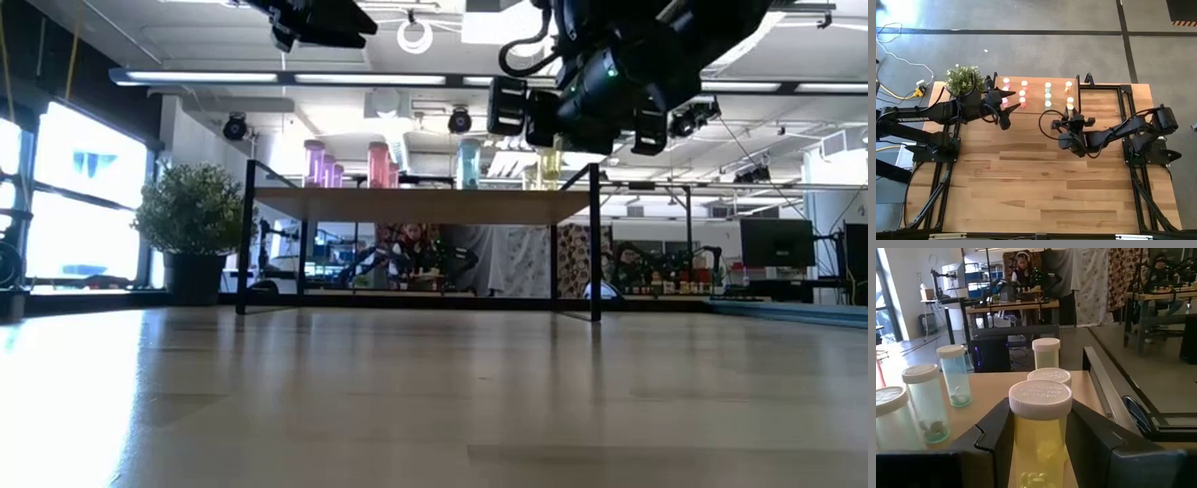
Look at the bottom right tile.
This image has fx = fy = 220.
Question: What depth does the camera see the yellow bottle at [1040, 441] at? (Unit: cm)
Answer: approximately 8.8 cm

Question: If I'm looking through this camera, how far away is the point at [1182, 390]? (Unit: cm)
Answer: approximately 227.3 cm

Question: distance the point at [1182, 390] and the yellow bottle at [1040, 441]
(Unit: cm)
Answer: approximately 263.3 cm

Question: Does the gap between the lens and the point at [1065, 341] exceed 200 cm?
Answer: yes

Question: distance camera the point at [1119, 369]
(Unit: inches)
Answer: approximately 111.9 in

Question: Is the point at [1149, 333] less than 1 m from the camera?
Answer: no

